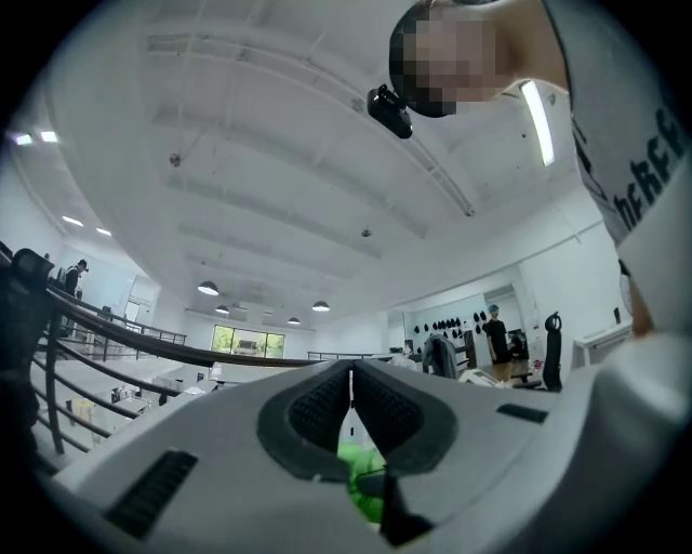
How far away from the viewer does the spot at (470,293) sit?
About 4.231 m.

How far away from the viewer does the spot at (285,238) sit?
About 3.965 m.

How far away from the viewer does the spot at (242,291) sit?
About 5.626 m.

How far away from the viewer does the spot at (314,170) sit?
About 2.366 m.

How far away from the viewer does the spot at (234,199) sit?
About 2.833 m.

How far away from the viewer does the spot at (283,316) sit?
About 6.562 m.

